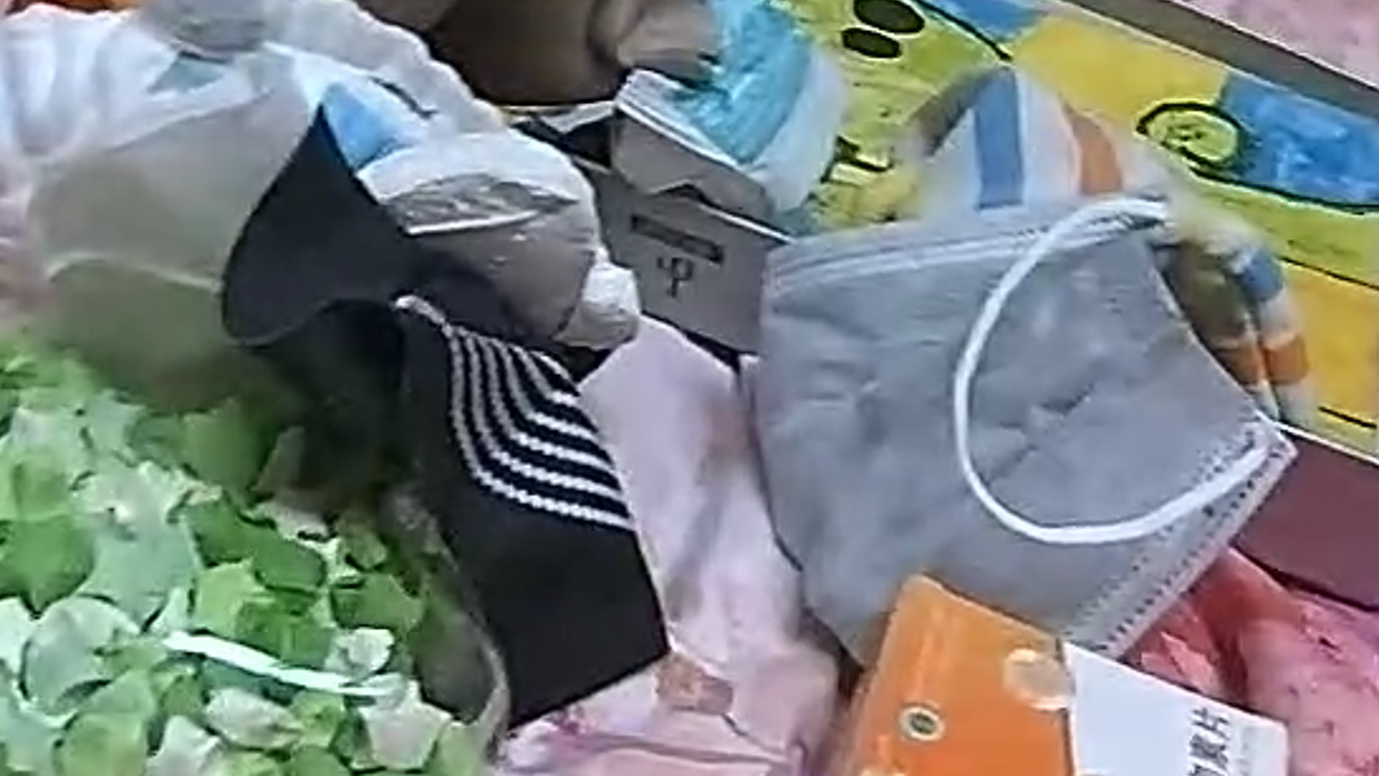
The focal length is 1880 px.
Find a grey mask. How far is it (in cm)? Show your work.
Position in the image: (996, 410)
Edge pixels: (756, 443), (1268, 416)
Span in pixels = sqrt((1268 - 756)^2 + (443 - 416)^2) = 513 px
True span ≈ 10.1 cm
Depth = focal length * true span / span in pixels = 1880 * 10.1 / 513 = 37.0 cm
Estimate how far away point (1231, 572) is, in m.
0.383
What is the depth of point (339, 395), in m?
0.293
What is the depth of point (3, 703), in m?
0.260
